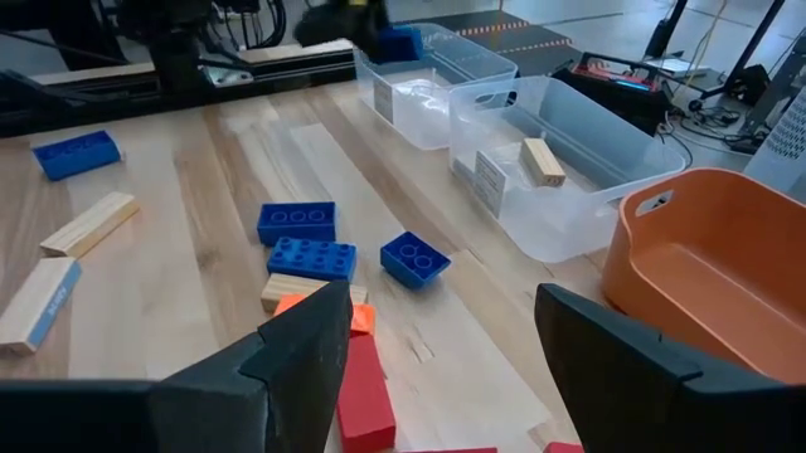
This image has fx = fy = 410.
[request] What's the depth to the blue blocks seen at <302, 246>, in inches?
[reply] about 13.1 inches
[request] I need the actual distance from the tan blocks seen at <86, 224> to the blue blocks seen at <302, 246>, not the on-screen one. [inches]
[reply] about 7.4 inches
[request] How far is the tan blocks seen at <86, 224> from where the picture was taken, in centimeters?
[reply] about 34.4 centimeters
